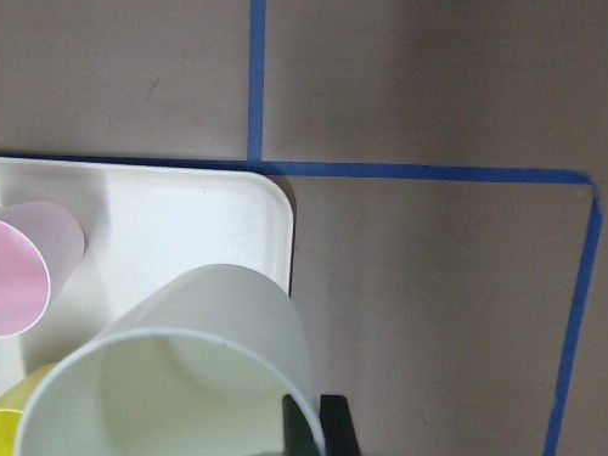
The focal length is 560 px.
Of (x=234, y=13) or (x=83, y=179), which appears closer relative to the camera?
(x=234, y=13)

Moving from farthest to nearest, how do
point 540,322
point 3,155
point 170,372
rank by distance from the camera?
point 540,322 > point 3,155 > point 170,372

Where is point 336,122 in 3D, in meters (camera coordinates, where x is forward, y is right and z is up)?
(0.382, 0.022, 0.071)

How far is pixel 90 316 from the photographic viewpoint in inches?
16.50

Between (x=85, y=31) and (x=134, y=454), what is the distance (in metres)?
0.29

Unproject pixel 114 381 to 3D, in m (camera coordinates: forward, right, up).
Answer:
(0.188, -0.064, -0.052)

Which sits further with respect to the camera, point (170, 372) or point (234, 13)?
point (234, 13)

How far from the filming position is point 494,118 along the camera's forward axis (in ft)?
1.25

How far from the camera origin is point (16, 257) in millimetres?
385

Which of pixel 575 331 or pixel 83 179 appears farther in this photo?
pixel 575 331

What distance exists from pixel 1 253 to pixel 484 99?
1.114 feet

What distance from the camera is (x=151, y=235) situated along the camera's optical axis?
1.317 ft

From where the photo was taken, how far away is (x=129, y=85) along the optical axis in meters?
0.37

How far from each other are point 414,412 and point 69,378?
1.112 ft

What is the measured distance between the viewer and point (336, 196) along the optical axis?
1.300 ft

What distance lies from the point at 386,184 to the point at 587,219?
143mm

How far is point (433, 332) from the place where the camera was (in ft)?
1.40

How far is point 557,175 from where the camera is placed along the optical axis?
15.49 inches

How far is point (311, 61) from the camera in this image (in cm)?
37.1

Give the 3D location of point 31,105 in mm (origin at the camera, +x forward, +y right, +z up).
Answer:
(376, -186, 84)

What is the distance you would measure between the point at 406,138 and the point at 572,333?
194mm

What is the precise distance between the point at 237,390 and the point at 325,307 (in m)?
0.21

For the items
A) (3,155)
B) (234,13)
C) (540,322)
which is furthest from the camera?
(540,322)
